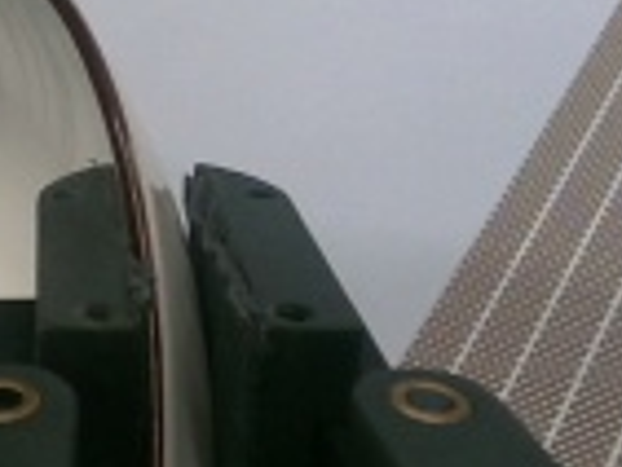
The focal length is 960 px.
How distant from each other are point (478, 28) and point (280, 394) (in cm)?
28.7

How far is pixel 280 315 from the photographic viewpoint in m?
0.080

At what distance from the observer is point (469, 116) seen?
31.6 cm

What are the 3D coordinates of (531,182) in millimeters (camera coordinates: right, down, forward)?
(59, -15, 291)

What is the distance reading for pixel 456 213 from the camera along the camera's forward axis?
288 mm

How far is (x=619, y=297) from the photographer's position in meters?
0.258

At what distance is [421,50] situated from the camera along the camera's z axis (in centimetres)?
34.3

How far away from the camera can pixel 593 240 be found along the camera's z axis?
0.895 ft

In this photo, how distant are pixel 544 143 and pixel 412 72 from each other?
55 mm

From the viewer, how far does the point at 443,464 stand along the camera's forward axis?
0.068m

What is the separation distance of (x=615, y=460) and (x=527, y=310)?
0.045 meters

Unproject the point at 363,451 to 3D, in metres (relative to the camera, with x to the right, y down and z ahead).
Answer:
(0.003, 0.015, 0.071)

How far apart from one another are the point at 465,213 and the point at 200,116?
103 mm

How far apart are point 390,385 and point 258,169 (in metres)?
0.241

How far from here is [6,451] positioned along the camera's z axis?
0.207 feet

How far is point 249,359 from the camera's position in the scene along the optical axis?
7.8cm

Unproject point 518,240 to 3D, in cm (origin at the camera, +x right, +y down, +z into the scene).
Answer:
(5.3, 0.1, 27.7)

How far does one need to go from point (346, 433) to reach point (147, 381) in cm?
1.6
